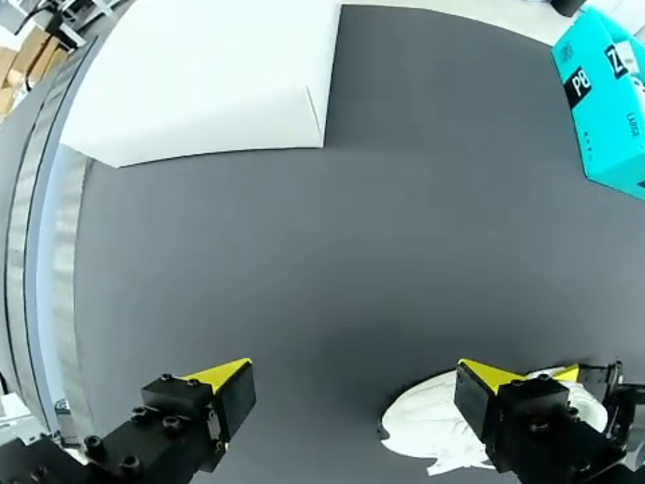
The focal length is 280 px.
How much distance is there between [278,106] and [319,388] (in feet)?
1.037

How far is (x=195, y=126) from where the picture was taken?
279 millimetres

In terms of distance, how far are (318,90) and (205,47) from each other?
13.2 centimetres

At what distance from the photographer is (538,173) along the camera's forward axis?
0.303 metres

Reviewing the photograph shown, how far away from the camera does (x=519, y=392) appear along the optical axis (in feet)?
0.196

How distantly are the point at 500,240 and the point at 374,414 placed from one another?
273mm

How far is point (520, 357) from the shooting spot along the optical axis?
0.927ft

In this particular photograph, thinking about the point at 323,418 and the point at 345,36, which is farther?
the point at 345,36

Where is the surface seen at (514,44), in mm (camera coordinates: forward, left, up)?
(325, -323, 364)

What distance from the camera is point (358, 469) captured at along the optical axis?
0.295 m

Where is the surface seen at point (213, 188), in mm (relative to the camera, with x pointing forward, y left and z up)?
(359, 147, 73)

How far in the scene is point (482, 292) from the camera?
30.1 centimetres

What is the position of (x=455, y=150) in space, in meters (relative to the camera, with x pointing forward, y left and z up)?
(0.322, -0.167, 0.120)

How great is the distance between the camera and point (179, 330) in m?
0.347

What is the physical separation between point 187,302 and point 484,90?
51.9 centimetres

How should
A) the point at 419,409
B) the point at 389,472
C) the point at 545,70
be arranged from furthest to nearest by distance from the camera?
the point at 545,70
the point at 389,472
the point at 419,409

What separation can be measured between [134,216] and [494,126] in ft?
1.796

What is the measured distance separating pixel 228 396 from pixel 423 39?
49.3 cm

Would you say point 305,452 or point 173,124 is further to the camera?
point 305,452

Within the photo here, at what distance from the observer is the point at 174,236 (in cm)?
36.1

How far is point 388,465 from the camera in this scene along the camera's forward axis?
0.290 metres

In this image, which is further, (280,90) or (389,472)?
(389,472)

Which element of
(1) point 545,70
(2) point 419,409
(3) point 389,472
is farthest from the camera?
(1) point 545,70
